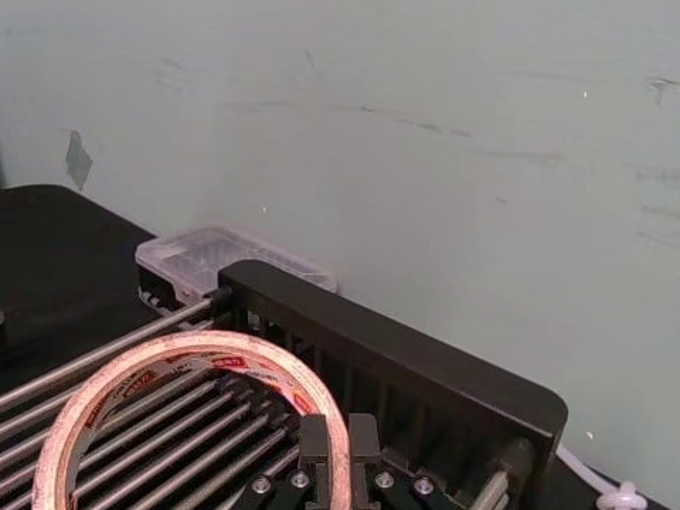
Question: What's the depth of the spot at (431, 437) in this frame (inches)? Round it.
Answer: 11 inches.

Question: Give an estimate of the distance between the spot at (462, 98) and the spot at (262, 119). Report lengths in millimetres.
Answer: 181 millimetres.

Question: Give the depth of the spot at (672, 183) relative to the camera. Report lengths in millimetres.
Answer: 272 millimetres.

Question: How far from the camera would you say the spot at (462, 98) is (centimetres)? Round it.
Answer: 33 centimetres.

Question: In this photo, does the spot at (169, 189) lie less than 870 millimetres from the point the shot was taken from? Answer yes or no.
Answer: Yes.

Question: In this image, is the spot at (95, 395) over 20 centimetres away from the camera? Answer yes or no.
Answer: No.

